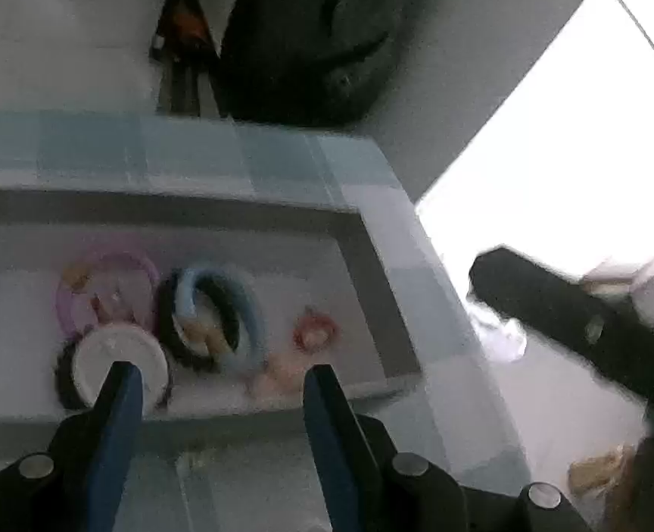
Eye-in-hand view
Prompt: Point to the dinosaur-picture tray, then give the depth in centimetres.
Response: I can't find the dinosaur-picture tray in this picture.

Prompt: Is there a shallow grey tray in this image?
Response: yes

Prompt: From this vantage point, how far off is the surface at <342, 487> (centimetres)?
Response: 8.3 cm

